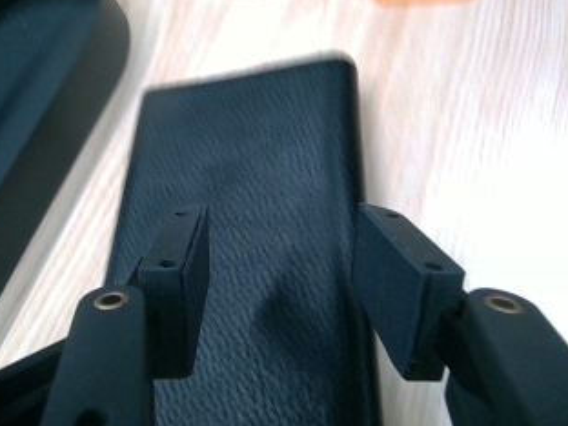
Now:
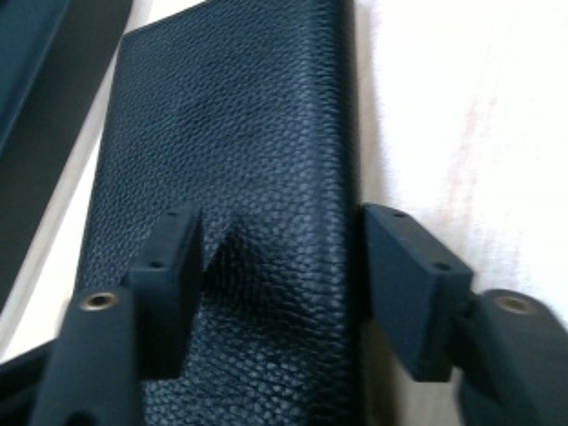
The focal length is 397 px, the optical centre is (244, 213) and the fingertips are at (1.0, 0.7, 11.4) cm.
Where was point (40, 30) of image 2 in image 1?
[26, 65]
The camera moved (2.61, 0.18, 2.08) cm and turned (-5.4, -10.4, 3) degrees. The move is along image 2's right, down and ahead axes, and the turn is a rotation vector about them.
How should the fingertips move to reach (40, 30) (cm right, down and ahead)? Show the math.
In image 1: (26, 65)
Lens distortion: small
Corrected for the turn = (26, 65) rotated by (5.4, 10.4, -3) degrees = (98, 44)
Parallax in x = 98 - 40 = 58 px
Pixels from centre = 98 - 244 = -146 px
Depth = (focal length * move right - pixels from centre * move ahead) / parallax = (397 * 2.61 - (-146) * 2.08) / 58 = (1036.17 - (-303.68)) / 58 = 1339.85 / 58 = 23.1 cm
Right of the camera ≈ -12.0 cm
Down from the camera ≈ -10.8 cm
Offset = (right, down, depth) - fingertips = (-12.0, -10.8, 23.1) - (1.0, 0.7, 11.4) = (-13.0, -11.5, 11.7) cm
Between the fingers? no
